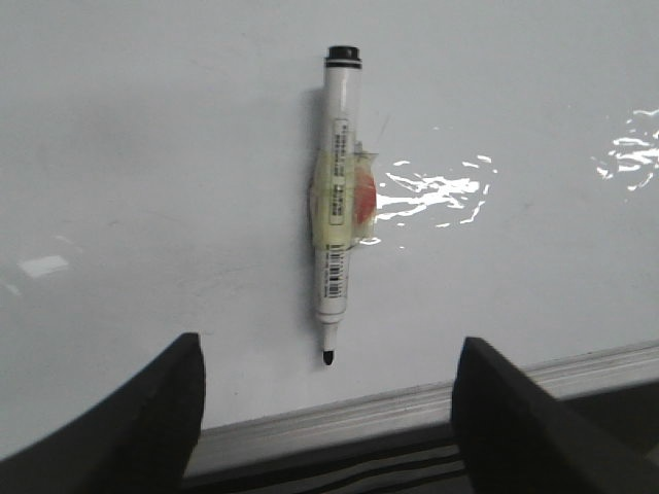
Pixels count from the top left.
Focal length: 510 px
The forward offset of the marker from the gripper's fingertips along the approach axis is 11 centimetres.
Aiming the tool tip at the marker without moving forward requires 0 centimetres right and 1 centimetre up.
